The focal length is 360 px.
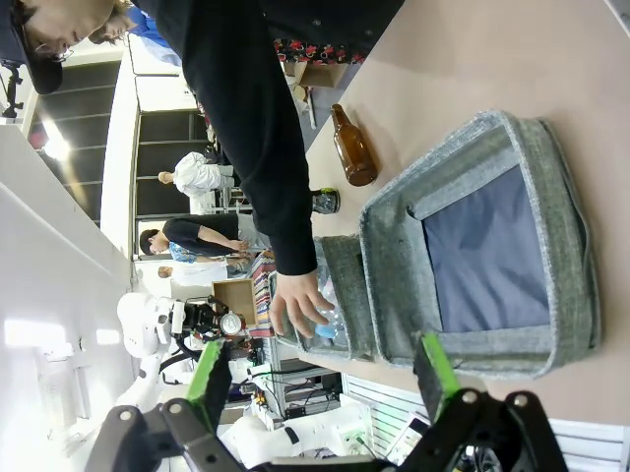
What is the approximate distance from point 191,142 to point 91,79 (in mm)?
2012

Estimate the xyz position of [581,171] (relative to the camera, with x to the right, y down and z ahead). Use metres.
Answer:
(0.237, -0.063, 0.249)

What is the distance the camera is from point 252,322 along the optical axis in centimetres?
282.1

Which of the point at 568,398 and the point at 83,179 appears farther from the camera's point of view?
the point at 83,179

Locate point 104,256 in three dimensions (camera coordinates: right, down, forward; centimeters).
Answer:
(-278.2, 18.5, 414.7)

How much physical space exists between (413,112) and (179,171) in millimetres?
3869

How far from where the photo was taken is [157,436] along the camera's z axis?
0.087m

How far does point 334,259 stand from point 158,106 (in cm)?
569.0

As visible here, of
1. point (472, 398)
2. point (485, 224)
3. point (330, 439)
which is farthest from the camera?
point (330, 439)

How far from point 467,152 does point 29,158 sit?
3009mm

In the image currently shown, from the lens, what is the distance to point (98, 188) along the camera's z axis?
15.157 feet

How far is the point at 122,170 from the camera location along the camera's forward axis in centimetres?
485.9

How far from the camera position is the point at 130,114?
4.859 m

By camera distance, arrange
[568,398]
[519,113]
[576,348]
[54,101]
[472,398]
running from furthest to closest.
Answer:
[54,101], [519,113], [568,398], [576,348], [472,398]

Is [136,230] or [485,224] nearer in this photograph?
[485,224]

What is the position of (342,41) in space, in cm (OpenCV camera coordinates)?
(5.3, -38.9, 61.3)

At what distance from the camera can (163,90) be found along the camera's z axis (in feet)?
15.950

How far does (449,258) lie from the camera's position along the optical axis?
437 mm

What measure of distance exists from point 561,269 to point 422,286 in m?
0.274

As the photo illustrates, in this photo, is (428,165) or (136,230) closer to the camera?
(428,165)

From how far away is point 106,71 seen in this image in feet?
14.594

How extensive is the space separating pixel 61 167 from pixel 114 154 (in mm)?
886

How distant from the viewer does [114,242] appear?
4907 millimetres
